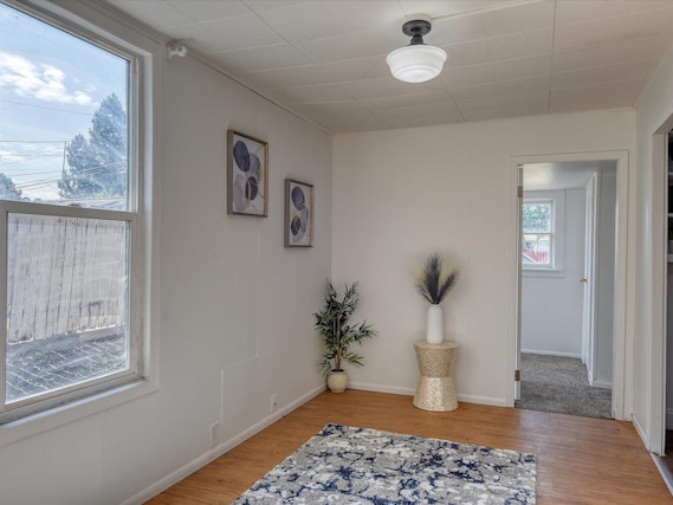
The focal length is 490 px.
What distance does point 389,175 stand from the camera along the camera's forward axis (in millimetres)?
4321

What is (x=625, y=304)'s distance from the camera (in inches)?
141

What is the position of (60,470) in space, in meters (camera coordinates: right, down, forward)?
(-1.11, 0.88, 2.00)

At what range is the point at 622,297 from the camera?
3602 mm

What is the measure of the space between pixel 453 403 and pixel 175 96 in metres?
2.94

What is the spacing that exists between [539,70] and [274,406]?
9.29ft

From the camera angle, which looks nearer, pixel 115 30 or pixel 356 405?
pixel 115 30

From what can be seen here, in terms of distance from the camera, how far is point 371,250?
438cm

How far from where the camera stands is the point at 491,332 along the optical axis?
398 centimetres

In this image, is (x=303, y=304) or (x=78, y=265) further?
(x=303, y=304)

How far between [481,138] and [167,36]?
257 centimetres

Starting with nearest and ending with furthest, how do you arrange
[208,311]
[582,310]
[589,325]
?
1. [208,311]
2. [589,325]
3. [582,310]

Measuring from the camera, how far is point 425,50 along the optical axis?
222 centimetres

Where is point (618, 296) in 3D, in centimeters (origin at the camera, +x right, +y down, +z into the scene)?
(213, 33, 363)

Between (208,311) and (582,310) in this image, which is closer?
(208,311)

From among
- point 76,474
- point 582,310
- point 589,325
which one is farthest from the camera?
point 582,310

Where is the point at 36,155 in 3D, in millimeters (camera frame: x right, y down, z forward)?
(-1176, -380, 1940)

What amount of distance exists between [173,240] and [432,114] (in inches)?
89.3

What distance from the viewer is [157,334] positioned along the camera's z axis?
2.46 meters

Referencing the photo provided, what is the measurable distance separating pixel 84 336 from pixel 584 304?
4.97m

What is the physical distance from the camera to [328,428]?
133 inches

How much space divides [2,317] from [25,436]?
1.51ft

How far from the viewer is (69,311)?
2073 mm
